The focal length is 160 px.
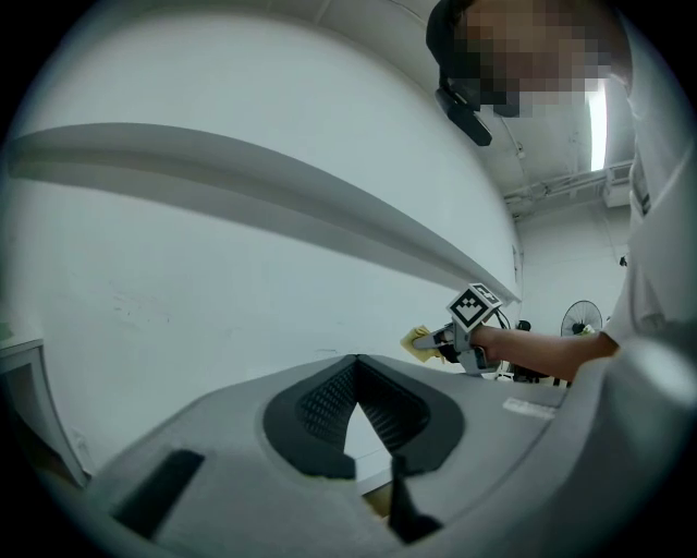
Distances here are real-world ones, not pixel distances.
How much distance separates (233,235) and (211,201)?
14.1cm

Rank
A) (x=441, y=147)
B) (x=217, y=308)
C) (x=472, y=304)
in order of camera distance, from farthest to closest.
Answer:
(x=441, y=147) → (x=217, y=308) → (x=472, y=304)

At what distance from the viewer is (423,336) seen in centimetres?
33.6

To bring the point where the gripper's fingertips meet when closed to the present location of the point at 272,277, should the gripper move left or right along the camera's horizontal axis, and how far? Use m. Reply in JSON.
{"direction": "left", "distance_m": 0.244}

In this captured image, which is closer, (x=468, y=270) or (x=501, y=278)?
(x=468, y=270)

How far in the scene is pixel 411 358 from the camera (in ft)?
2.42

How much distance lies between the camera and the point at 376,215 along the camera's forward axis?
1.977ft

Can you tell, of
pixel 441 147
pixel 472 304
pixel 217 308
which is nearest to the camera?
pixel 472 304

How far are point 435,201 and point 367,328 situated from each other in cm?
62.6

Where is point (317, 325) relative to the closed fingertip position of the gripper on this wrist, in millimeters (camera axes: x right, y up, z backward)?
(-116, -104, -419)

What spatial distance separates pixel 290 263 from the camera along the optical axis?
0.51 meters

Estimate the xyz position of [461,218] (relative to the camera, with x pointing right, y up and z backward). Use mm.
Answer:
(609, 328, -774)

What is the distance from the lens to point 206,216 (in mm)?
383

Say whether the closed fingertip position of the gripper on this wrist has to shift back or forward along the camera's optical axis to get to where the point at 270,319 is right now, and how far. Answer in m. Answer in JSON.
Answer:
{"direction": "forward", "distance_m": 0.347}

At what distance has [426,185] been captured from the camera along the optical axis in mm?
624

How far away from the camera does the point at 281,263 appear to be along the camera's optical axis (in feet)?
1.62

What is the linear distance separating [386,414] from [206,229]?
1.911ft

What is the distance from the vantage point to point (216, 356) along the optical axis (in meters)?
0.36

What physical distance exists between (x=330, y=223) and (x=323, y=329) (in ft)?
1.25

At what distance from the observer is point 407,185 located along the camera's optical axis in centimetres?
56.2

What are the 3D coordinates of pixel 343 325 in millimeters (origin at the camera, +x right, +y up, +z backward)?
(-23, -170, -577)

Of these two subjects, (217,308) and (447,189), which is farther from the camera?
(447,189)

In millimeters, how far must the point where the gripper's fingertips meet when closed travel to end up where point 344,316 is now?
482

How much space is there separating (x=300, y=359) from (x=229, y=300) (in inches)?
11.08

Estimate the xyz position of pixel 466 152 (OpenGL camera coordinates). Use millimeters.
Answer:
(1036, 1124, -1063)

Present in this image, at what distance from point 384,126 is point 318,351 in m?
0.91

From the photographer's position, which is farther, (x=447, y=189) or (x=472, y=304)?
(x=447, y=189)
